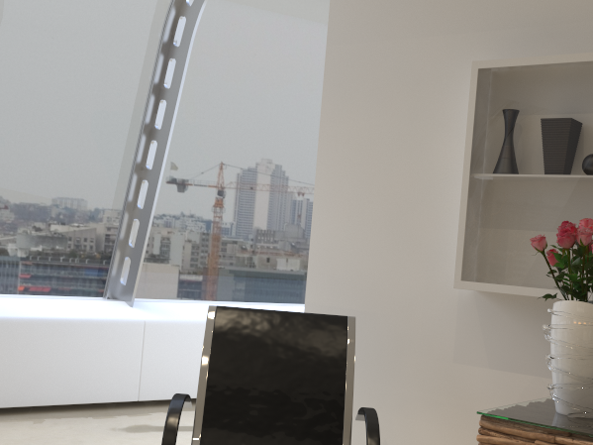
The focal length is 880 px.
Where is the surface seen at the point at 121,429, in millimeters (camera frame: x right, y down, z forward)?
(-1100, 1301, 5524)

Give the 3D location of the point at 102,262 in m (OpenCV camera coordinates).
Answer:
(-1.43, 0.29, 6.52)

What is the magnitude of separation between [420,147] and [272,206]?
3.47 meters

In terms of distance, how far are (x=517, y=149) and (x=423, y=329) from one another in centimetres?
90

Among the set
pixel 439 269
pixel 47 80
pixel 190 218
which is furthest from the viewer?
pixel 190 218

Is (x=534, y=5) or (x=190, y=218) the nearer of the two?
(x=534, y=5)

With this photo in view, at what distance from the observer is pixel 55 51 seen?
230 inches

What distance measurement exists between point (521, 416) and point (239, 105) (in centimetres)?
447

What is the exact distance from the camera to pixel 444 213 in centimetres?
377

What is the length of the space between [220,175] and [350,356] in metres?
3.50

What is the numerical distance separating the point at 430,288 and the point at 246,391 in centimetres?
92

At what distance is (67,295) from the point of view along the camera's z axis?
21.2ft

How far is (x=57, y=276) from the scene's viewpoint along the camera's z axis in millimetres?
6353

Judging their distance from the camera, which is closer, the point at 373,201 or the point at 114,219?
the point at 373,201

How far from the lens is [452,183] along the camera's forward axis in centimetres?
376

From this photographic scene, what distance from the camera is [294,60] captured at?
22.7 ft

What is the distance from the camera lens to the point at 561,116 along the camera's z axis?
130 inches

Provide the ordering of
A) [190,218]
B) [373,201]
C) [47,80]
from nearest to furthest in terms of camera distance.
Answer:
[373,201], [47,80], [190,218]

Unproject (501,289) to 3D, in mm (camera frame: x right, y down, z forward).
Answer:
(799, 263, 3393)

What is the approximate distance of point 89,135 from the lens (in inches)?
243

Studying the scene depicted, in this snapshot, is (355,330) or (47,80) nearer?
(355,330)

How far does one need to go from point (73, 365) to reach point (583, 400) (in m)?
4.00

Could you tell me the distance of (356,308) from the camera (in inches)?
158
